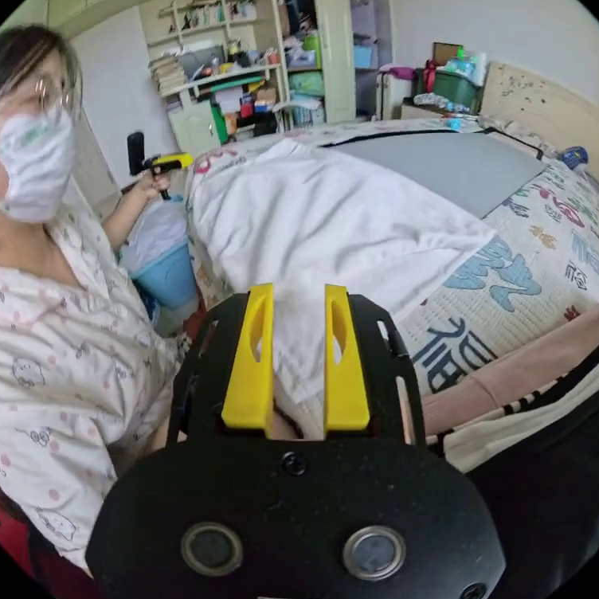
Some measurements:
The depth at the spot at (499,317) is 277 mm.
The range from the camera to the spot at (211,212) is 552 mm.
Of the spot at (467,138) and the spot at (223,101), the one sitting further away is the spot at (223,101).
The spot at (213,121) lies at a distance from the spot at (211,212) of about 2835 mm.
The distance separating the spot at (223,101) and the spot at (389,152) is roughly 3066 mm.
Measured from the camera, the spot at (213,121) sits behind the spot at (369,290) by 1935 mm.
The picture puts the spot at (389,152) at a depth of 652 mm.
